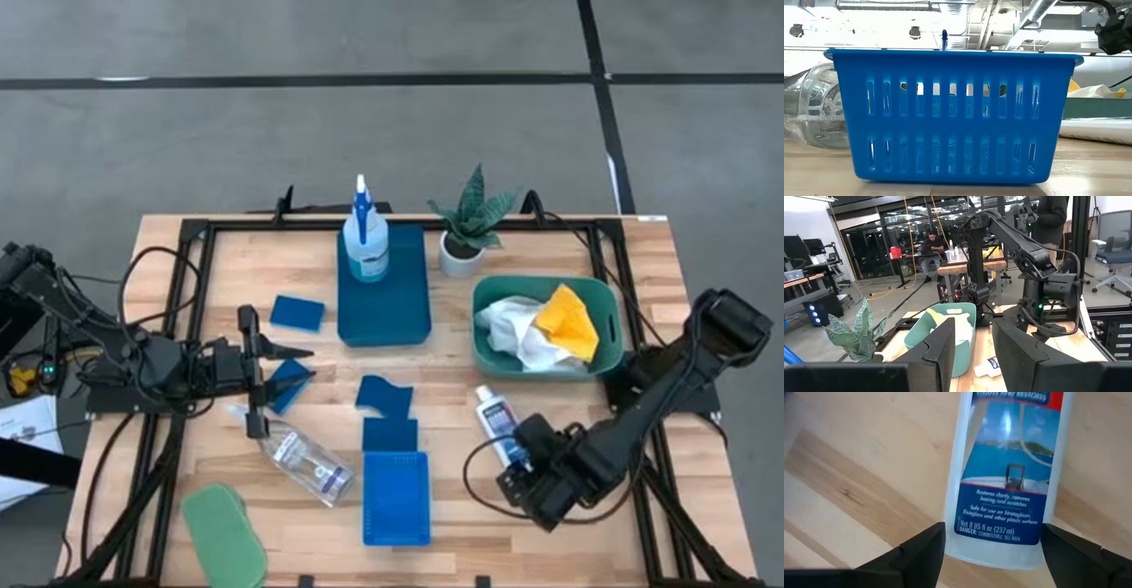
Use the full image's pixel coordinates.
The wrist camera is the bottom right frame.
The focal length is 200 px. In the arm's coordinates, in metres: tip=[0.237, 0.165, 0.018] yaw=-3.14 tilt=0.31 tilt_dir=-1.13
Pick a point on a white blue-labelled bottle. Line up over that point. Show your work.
White blue-labelled bottle: at (1009, 478)
Going straight down, the gripper lands at: (993, 531)
Offset right in the picture ≈ 0.008 m
Offset up in the picture ≈ 0.029 m
Picture right, in the arm's axes = (cos(yaw), sin(yaw)) = (cos(-3.14), sin(-3.14)) = (-1.000, -0.002)
Picture up, in the arm's axes = (-sin(yaw), cos(yaw)) = (0.002, -1.000)
Move = offset right * picture right + offset up * picture up = 0.008 * (-1.000, -0.002) + 0.029 * (0.002, -1.000) = (-0.008, -0.029) m
Goal = tip + move = (0.237, 0.165) + (-0.008, -0.029) = (0.229, 0.136) m
Distance to move = sqrt((-0.008)^2 + (-0.029)^2) = 0.030 m
Lined up before the move (within 0.02 m)? 0.030 >= 0.02, so no
